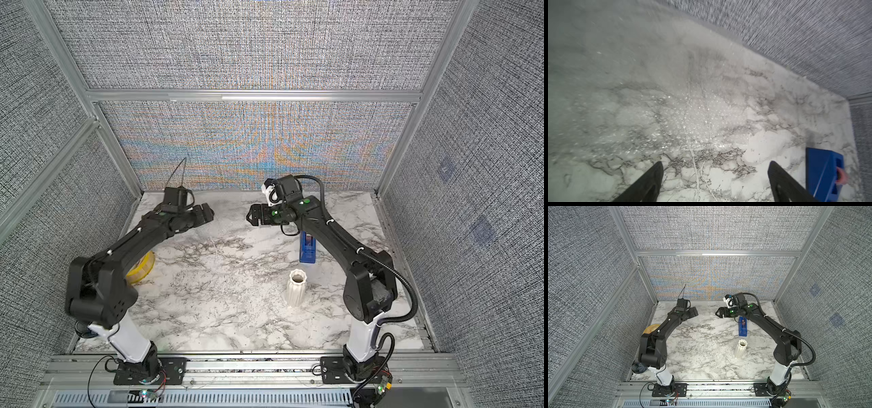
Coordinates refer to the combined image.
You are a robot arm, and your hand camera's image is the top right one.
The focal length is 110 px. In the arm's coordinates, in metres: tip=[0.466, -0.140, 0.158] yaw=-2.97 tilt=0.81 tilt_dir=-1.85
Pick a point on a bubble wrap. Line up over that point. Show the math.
Bubble wrap: at (688, 113)
Where the gripper would land: (683, 146)
Gap right in the image ≈ 0.007 m
Gap up in the image ≈ 0.061 m
Image right, in the arm's axes = (cos(yaw), sin(yaw)) = (cos(-2.97), sin(-2.97)) = (-0.985, -0.171)
Image up, in the arm's axes = (-sin(yaw), cos(yaw)) = (0.171, -0.985)
Move = gap right × image right + gap up × image up = 0.007 × (-0.985, -0.171) + 0.061 × (0.171, -0.985) = (0.004, -0.061) m
Target = tip + move = (0.466, -0.140) + (0.004, -0.061) = (0.470, -0.201) m
Length of the move = √(0.004² + (-0.061)²) = 0.061 m
Lined up before moving (within 0.02 m)? 0.061 ≥ 0.02, so no
